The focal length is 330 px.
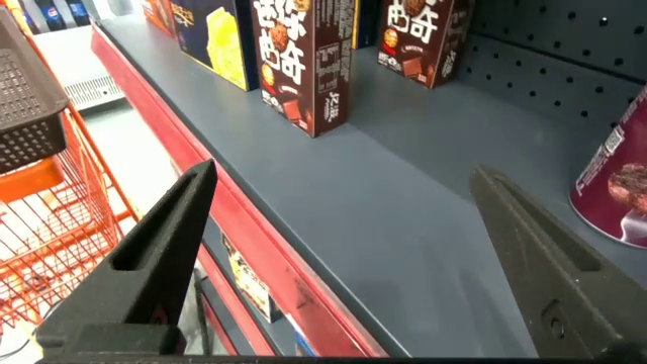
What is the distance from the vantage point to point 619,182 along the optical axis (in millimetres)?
220

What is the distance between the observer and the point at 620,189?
0.722 ft

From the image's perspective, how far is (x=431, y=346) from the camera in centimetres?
18.8
